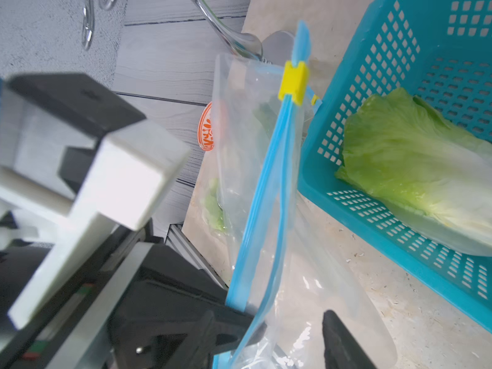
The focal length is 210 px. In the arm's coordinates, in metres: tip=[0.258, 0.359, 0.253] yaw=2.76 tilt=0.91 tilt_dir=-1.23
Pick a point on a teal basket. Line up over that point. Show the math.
Teal basket: at (481, 56)
Spot straight below the gripper: (388, 261)
Gap right in the picture ≈ 0.112 m
Gap up in the picture ≈ 0.217 m
Picture right, in the arm's axes = (cos(yaw), sin(yaw)) = (cos(2.76), sin(2.76)) = (-0.928, 0.372)
Picture up, in the arm's axes = (-sin(yaw), cos(yaw)) = (-0.372, -0.928)
Move = gap right × picture right + gap up × picture up = 0.112 × (-0.928, 0.372) + 0.217 × (-0.372, -0.928) = (-0.185, -0.160) m
Goal = tip + move = (0.258, 0.359) + (-0.185, -0.160) = (0.073, 0.199) m
Distance to move = √((-0.185)² + (-0.160)²) = 0.245 m
Lined up before the move (within 0.02 m)? 0.245 ≥ 0.02, so no
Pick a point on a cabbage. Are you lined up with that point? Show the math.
Cabbage: at (454, 189)
Spot straight below the gripper: (388, 261)
Gap right in the picture ≈ 0.073 m
Gap up in the picture ≈ 0.068 m
Picture right, in the arm's axes = (cos(yaw), sin(yaw)) = (cos(2.76), sin(2.76)) = (-0.928, 0.372)
Picture up, in the arm's axes = (-sin(yaw), cos(yaw)) = (-0.372, -0.928)
Move = gap right × picture right + gap up × picture up = 0.073 × (-0.928, 0.372) + 0.068 × (-0.372, -0.928) = (-0.093, -0.036) m
Goal = tip + move = (0.258, 0.359) + (-0.093, -0.036) = (0.165, 0.323) m
Distance to move = √((-0.093)² + (-0.036)²) = 0.100 m
Lined up (within 0.02 m)? 0.100 ≥ 0.02, so no
